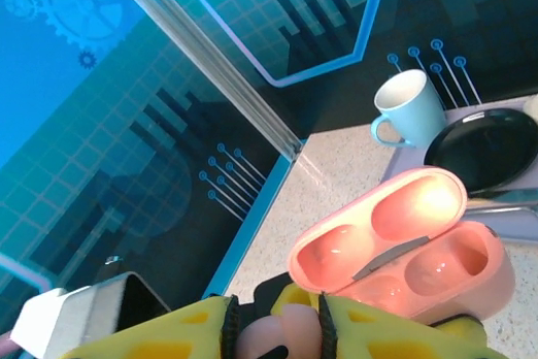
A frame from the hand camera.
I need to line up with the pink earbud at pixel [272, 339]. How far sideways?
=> left 0.001 m
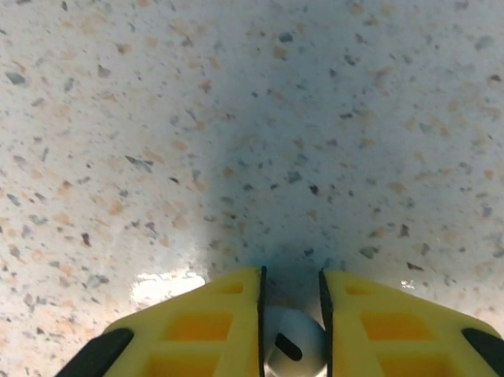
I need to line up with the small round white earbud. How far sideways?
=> left 0.001 m
